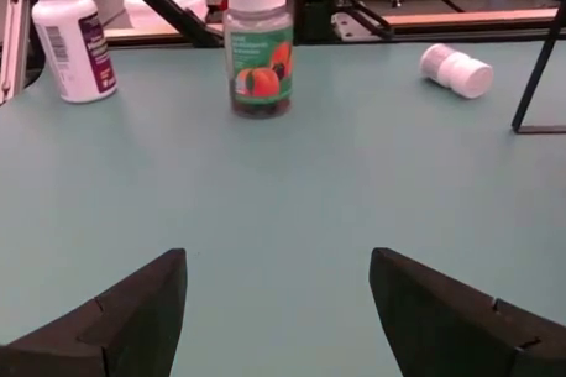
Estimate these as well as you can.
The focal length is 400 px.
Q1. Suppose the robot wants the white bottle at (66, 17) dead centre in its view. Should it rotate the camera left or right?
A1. left

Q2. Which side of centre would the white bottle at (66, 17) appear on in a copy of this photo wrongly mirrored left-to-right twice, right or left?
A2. left

